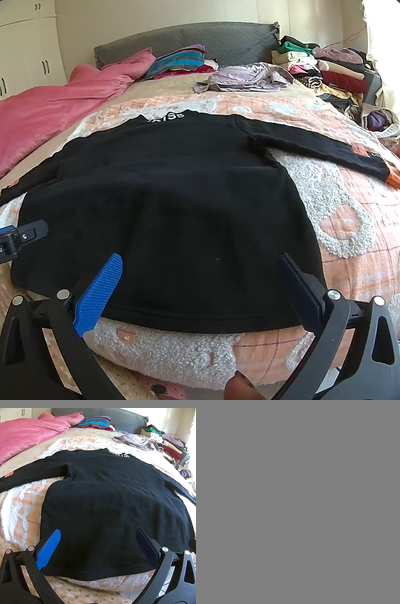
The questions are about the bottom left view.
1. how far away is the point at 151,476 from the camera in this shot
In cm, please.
Close to 30.5 cm.
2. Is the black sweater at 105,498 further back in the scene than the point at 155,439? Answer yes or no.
no
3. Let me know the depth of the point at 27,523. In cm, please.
14.5 cm.
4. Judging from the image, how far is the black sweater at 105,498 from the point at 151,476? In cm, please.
Straight line: 25.5 cm.
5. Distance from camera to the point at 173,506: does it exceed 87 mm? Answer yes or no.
yes
